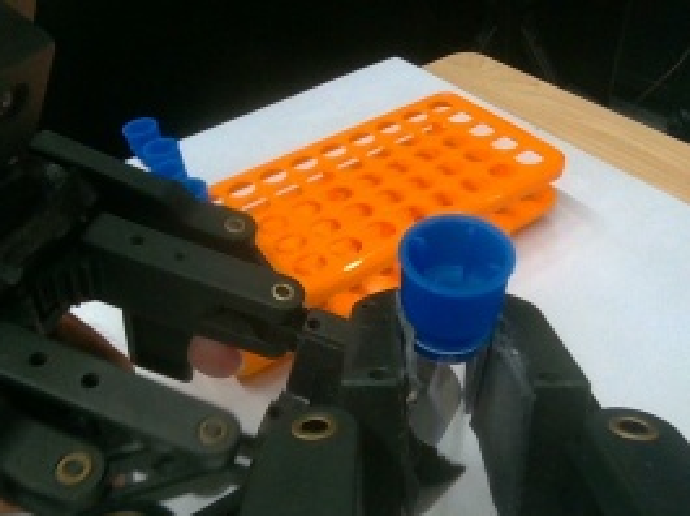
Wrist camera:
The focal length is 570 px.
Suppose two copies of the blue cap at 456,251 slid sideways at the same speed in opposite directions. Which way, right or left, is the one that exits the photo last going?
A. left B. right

A

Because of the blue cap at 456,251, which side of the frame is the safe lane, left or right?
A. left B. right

A

